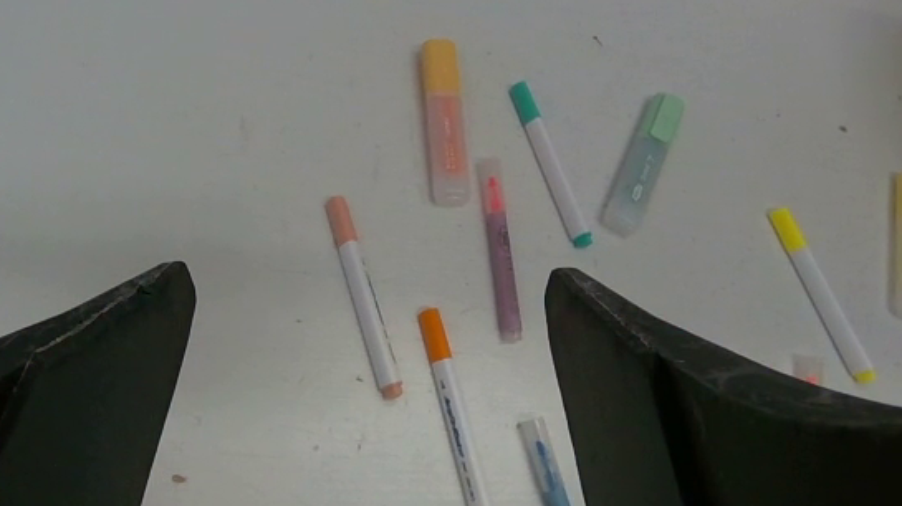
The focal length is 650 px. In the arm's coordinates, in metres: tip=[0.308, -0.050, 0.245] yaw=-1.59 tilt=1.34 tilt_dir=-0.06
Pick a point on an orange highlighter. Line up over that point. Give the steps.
Orange highlighter: pixel (442, 121)
Where the gripper would land: (298, 420)
Gap right in the picture ≈ 0.078 m
Gap up in the picture ≈ 0.187 m
Picture right, in the arm's axes = (cos(yaw), sin(yaw)) = (cos(-1.59), sin(-1.59)) = (-0.019, -1.000)
Picture up, in the arm's axes = (-sin(yaw), cos(yaw)) = (1.000, -0.019)
Move = gap right × picture right + gap up × picture up = 0.078 × (-0.019, -1.000) + 0.187 × (1.000, -0.019) = (0.186, -0.082) m
Target = tip + move = (0.308, -0.050) + (0.186, -0.082) = (0.494, -0.132) m
Length of the move = √(0.186² + (-0.082)²) = 0.203 m
Lined up already (within 0.02 m)? 0.203 ≥ 0.02, so no
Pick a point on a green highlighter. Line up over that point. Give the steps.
Green highlighter: pixel (644, 161)
Where the gripper would land: (298, 420)
Gap right in the picture ≈ 0.220 m
Gap up in the picture ≈ 0.173 m
Picture right, in the arm's axes = (cos(yaw), sin(yaw)) = (cos(-1.59), sin(-1.59)) = (-0.019, -1.000)
Picture up, in the arm's axes = (-sin(yaw), cos(yaw)) = (1.000, -0.019)
Move = gap right × picture right + gap up × picture up = 0.220 × (-0.019, -1.000) + 0.173 × (1.000, -0.019) = (0.169, -0.223) m
Target = tip + move = (0.308, -0.050) + (0.169, -0.223) = (0.477, -0.273) m
Length of the move = √(0.169² + (-0.223)²) = 0.280 m
Lined up already (within 0.02 m)? 0.280 ≥ 0.02, so no
